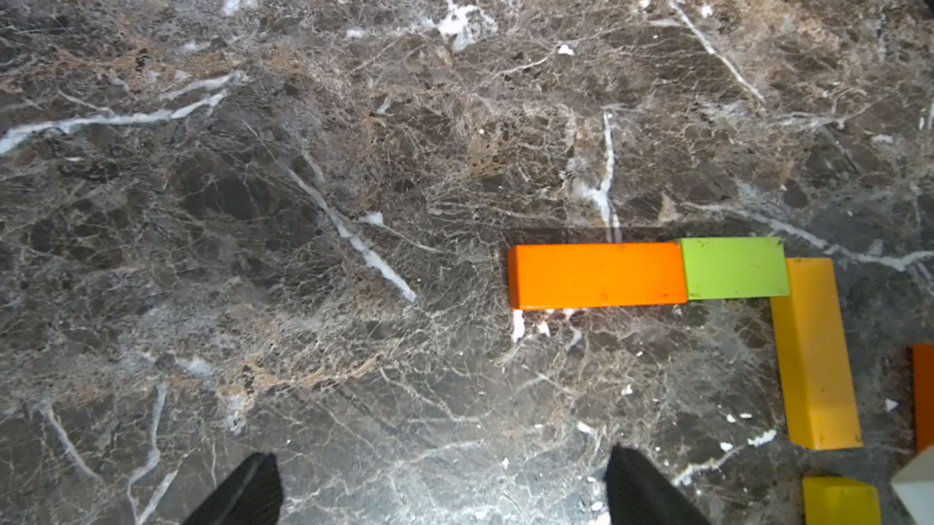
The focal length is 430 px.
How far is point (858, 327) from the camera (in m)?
0.247
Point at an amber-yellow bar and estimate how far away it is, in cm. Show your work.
Location: (816, 353)
Edges: (779, 360), (846, 349)
Size in pixels = √((846 − 779)² + (360 − 349)²) = 68 px
Real size ≈ 3.4 cm
Depth = focal length × real size ÷ size in pixels = 430 × 3.4 ÷ 68 = 21.5 cm
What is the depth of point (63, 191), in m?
0.193
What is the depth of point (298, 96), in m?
0.217
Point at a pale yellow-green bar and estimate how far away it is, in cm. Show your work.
Location: (734, 268)
Edges: (733, 237), (735, 298)
Size in pixels = √((735 − 733)² + (298 − 237)²) = 61 px
Real size ≈ 3.0 cm
Depth = focal length × real size ÷ size in pixels = 430 × 3.0 ÷ 61 = 21.1 cm
